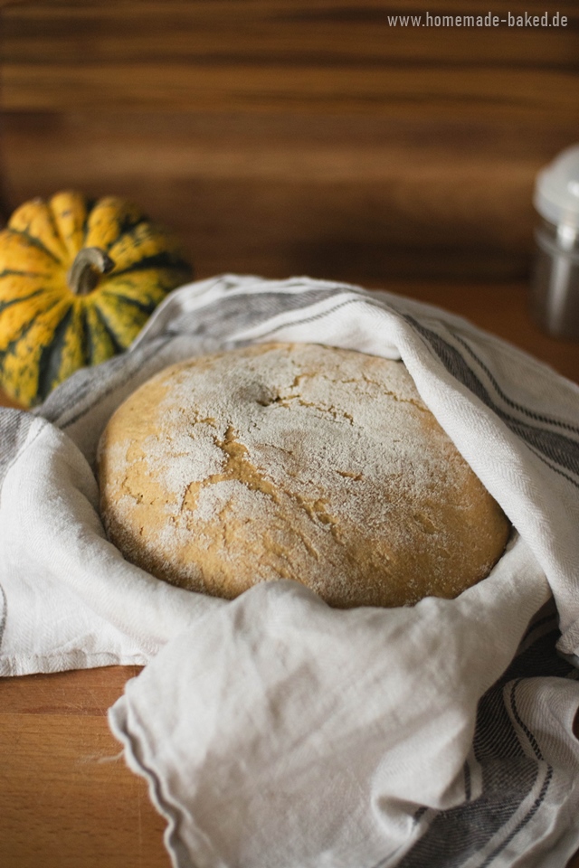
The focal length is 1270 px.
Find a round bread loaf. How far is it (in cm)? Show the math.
Pixel: (294, 481)
Opposite edges: (102, 445), (504, 517)
Apparent size = √((504 - 102)² + (517 - 445)²) = 408 px
Real size ≈ 22.0 cm
Distance = focal length · real size / apparent size = 1270 · 22.0 / 408 = 68.5 cm
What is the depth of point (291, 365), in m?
0.757
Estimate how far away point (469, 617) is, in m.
0.626
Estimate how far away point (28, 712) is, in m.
0.682
